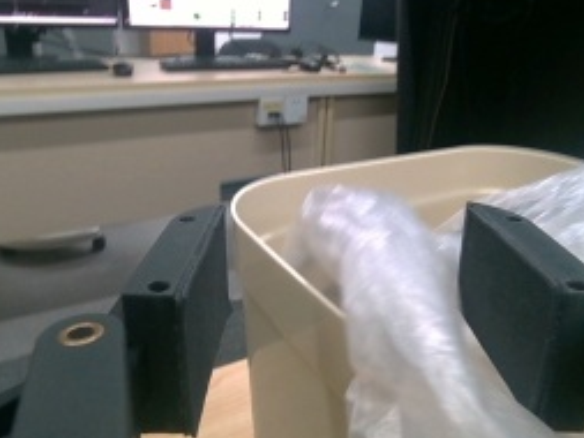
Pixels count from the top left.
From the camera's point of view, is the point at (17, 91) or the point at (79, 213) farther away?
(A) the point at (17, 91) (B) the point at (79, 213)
(B) the point at (79, 213)
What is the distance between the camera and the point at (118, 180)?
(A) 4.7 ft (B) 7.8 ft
(A) 4.7 ft
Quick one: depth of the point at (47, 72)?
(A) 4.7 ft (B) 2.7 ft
(A) 4.7 ft
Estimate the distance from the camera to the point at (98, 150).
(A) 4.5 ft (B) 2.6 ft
(A) 4.5 ft
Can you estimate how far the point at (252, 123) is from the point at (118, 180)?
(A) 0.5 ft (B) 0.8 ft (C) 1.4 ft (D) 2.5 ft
(C) 1.4 ft
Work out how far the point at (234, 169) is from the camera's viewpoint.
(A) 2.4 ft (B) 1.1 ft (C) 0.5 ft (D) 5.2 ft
(D) 5.2 ft
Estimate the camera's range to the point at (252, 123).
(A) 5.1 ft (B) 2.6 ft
(A) 5.1 ft
